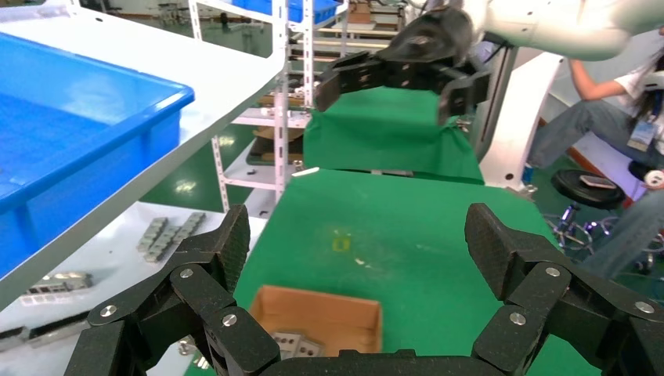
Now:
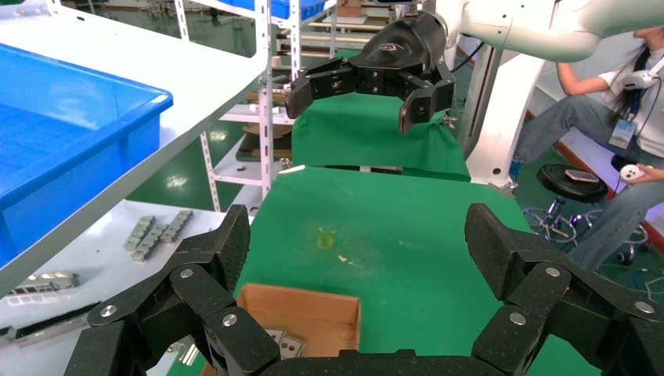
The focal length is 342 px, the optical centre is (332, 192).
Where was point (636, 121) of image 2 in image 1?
[657, 124]
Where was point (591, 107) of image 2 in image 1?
[607, 111]
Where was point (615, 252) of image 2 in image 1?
[632, 261]
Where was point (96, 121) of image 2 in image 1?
[116, 117]
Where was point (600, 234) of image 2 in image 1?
[617, 242]
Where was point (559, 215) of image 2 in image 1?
[574, 221]
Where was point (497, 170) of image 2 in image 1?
[510, 175]
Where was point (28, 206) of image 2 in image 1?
[51, 198]
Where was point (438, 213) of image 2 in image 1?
[455, 216]
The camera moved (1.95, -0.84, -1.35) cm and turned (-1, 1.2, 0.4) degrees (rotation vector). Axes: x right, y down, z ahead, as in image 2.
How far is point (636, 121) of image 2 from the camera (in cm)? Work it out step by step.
Match in image 1: (657, 124)
Lens distortion: small
Corrected for the turn = (657, 124) rotated by (1, -1.2, -0.4) degrees = (644, 117)
Disparity in x = 644 - 636 = 8 px, too small to triangulate
Depth by eye ≈ 169.8 cm
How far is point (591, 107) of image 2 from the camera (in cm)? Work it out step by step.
Match in image 1: (607, 111)
Lens distortion: small
Corrected for the turn = (607, 111) rotated by (1, -1.2, -0.4) degrees = (596, 104)
Disparity in x = 596 - 591 = 5 px, too small to triangulate
Depth by eye ≈ 194.1 cm
